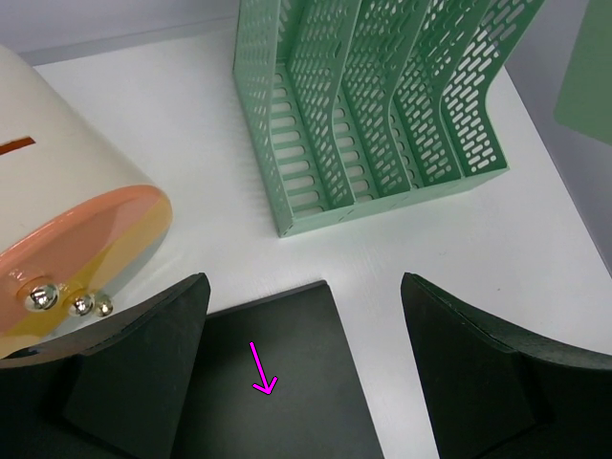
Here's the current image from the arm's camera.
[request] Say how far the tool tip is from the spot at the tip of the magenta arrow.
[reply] 0.358 metres
